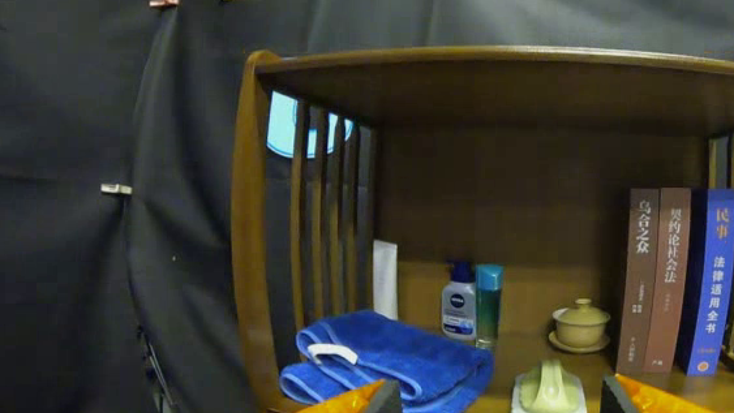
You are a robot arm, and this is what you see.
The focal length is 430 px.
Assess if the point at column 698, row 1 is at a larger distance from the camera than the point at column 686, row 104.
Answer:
Yes.
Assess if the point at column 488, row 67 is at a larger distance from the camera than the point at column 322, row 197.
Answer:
No.
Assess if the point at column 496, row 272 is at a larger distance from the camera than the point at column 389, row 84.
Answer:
Yes.
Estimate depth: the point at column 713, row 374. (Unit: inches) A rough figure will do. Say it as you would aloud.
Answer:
Fourteen inches.
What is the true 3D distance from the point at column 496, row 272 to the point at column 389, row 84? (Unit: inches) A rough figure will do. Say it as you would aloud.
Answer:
Twelve inches.
